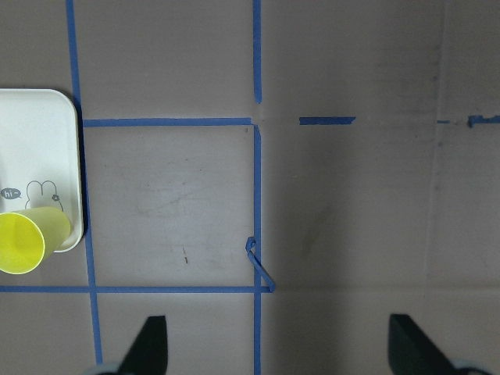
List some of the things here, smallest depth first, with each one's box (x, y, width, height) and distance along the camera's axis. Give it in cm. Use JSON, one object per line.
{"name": "yellow cup", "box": [0, 207, 71, 67], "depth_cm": 48.1}
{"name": "white plastic tray", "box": [0, 89, 84, 163], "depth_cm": 49.1}

